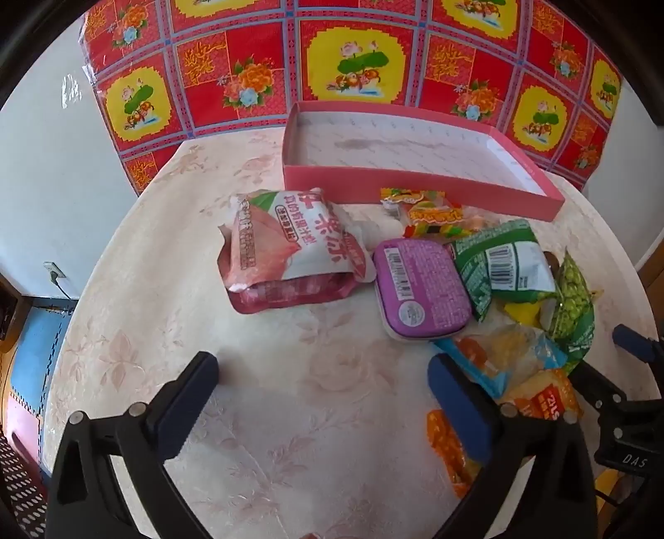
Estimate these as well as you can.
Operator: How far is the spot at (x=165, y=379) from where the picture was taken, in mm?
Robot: Roughly 105 mm.
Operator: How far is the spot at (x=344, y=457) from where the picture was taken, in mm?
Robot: Roughly 88 mm.
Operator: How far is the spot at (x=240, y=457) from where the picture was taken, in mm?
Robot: Roughly 87 mm.
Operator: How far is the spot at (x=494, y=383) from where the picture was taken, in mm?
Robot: Roughly 74 mm.
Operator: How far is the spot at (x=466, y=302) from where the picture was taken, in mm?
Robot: Roughly 112 mm.
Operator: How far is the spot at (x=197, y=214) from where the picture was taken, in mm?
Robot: Roughly 175 mm.
